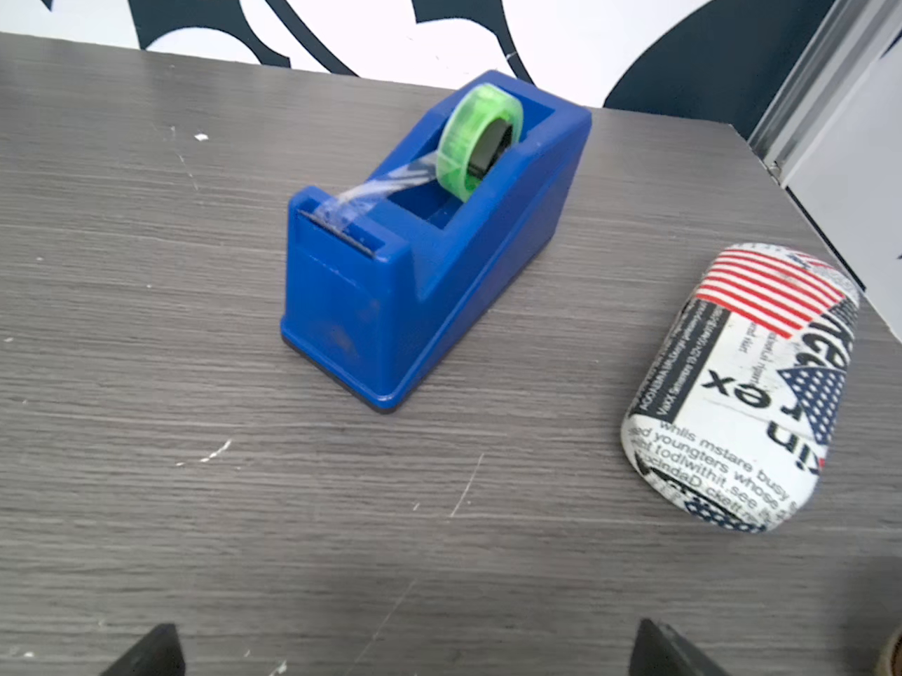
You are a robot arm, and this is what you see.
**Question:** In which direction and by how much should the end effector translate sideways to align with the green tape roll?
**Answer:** 2.2 cm to the right

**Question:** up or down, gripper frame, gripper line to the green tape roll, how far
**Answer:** 8.6 cm up

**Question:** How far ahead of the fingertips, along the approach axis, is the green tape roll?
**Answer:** around 14.7 cm

